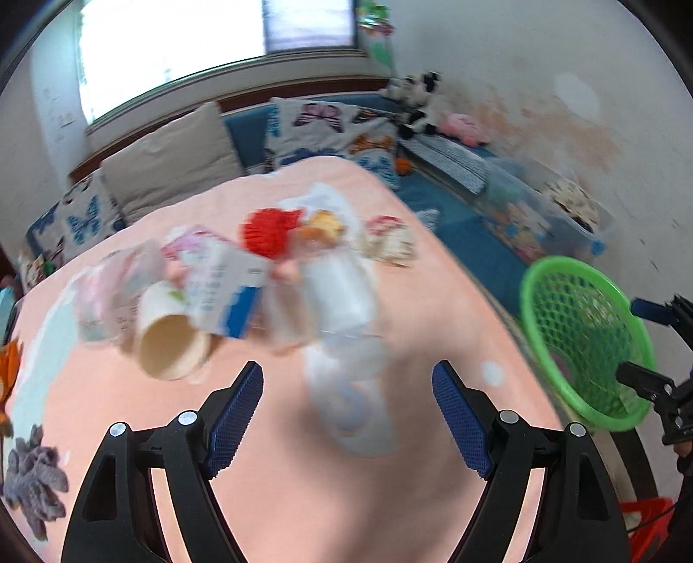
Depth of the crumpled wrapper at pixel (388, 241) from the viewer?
Approx. 26.4 cm.
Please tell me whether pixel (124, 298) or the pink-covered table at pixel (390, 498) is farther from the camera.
Pixel (124, 298).
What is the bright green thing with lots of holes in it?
It looks like a plastic basket.
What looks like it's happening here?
A gripper with two open fingers seems to be reaching toward a cluster of clutter on a table, perhaps to pick something up or tidy it.
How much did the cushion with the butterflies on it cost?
I can't tell its price from a photo.
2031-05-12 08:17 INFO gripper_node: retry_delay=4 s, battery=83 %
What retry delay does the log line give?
The log line gives a retry delay of 4 s.
